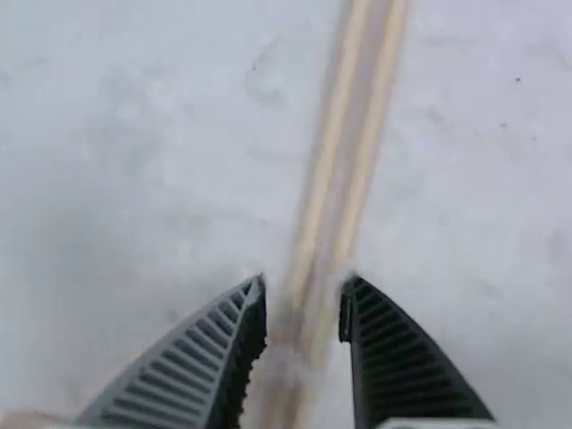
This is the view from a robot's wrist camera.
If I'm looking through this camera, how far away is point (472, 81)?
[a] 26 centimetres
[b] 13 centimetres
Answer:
[b] 13 centimetres
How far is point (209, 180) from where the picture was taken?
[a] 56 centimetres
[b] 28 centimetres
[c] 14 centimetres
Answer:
[c] 14 centimetres
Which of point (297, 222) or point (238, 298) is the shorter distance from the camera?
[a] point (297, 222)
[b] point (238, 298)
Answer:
[b] point (238, 298)
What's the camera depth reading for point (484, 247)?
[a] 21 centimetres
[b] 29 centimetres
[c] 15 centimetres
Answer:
[c] 15 centimetres
